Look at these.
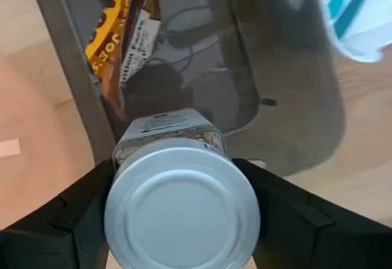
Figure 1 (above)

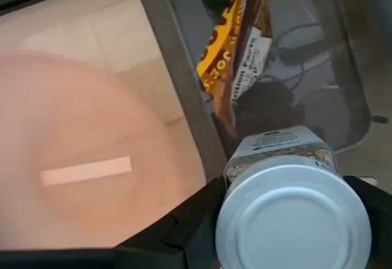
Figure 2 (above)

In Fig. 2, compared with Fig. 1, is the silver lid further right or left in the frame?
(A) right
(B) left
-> (A) right
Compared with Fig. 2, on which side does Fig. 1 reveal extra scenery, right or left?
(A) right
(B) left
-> (A) right
